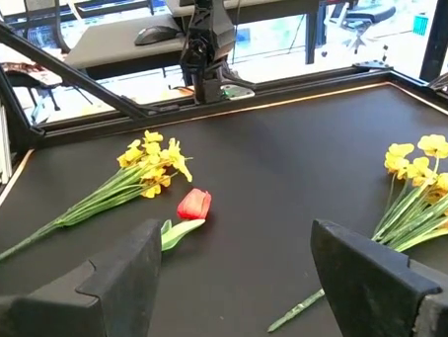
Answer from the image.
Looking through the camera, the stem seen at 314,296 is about 0.277 m away.
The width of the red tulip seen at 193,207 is 0.034 m.
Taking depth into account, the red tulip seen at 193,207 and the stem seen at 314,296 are 0.155 m apart.
